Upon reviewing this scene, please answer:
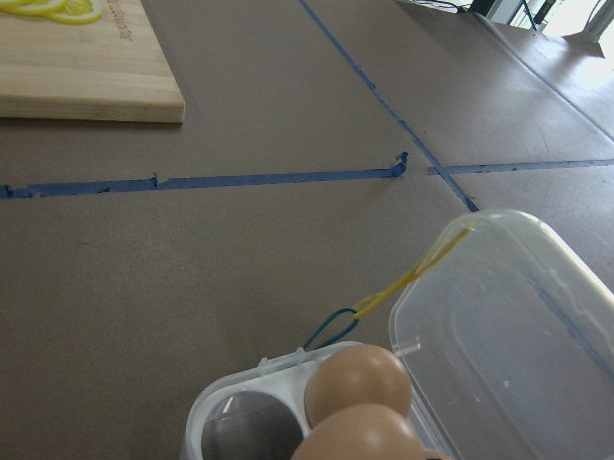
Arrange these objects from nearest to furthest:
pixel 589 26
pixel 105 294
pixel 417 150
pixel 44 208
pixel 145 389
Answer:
pixel 145 389 → pixel 105 294 → pixel 44 208 → pixel 417 150 → pixel 589 26

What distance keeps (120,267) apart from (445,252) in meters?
0.169

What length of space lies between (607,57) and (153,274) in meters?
1.203

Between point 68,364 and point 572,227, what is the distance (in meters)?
0.449

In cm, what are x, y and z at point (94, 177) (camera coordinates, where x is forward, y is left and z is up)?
(29.0, 13.0, 3.2)

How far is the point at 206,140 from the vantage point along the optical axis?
0.353 metres

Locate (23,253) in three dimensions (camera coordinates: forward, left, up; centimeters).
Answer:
(23.9, 14.3, -1.2)

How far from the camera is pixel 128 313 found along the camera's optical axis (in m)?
0.237

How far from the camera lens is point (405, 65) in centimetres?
59.6

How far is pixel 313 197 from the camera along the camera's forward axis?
0.351 m

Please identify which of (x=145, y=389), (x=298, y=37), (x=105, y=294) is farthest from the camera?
(x=298, y=37)

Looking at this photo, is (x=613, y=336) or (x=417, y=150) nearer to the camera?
(x=613, y=336)

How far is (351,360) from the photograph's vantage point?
0.197 m

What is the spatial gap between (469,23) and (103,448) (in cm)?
88.5

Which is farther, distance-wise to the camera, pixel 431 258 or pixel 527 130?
pixel 527 130

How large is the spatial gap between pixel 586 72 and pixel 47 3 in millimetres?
940

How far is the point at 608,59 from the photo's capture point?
107.0 cm

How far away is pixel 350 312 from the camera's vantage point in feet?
0.943

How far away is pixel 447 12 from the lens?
2.783 ft

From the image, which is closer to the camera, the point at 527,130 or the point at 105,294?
the point at 105,294

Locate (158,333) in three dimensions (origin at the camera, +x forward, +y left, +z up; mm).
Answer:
(235, 74, -51)

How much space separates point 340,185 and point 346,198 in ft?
0.050

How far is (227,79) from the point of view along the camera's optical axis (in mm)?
421
